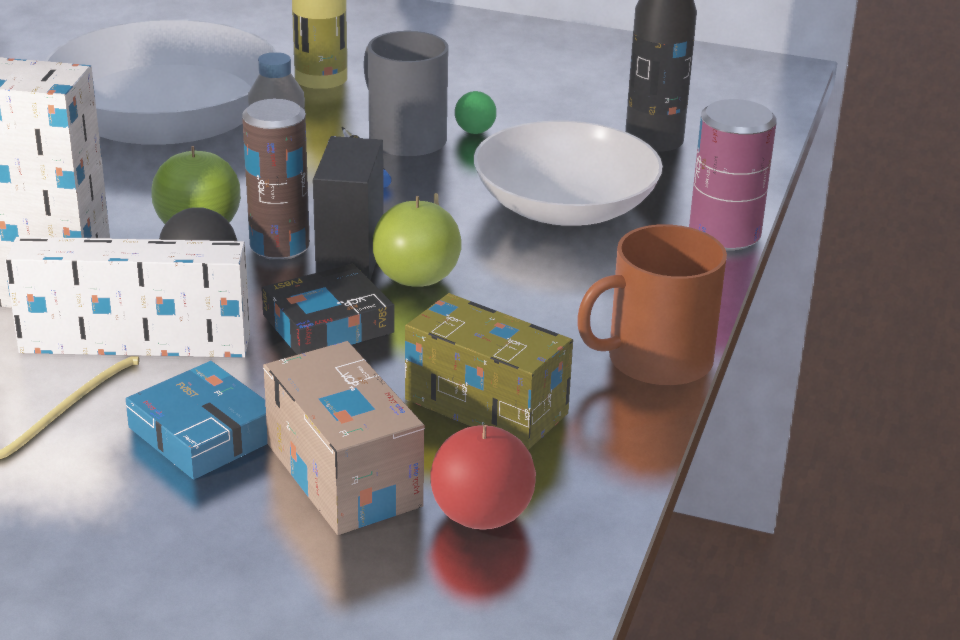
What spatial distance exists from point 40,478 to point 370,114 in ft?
1.93

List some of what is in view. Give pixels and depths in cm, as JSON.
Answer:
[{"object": "mug", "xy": [661, 307], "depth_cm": 125.4}, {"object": "pan", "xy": [167, 78], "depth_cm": 175.1}]

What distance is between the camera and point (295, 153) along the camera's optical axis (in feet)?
4.56

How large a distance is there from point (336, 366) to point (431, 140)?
497 mm

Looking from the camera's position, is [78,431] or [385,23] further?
[385,23]

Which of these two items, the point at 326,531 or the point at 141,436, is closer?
the point at 326,531

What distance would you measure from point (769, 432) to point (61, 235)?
1099mm

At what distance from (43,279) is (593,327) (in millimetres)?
443

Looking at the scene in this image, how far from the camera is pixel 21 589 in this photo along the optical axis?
107.2cm

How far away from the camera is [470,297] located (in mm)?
1396

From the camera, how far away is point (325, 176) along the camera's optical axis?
1.36 metres

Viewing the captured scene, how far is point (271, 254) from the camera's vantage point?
143.3 cm

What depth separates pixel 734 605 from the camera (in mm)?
2085

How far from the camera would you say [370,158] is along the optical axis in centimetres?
139.3

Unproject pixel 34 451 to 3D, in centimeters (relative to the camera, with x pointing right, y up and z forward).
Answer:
(-32.5, -9.6, 119.8)

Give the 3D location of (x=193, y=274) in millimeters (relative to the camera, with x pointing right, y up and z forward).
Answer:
(-221, 35, 1267)

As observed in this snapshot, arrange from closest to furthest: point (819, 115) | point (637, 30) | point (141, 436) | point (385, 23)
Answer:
point (141, 436)
point (637, 30)
point (819, 115)
point (385, 23)

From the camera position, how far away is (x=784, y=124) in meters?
1.70
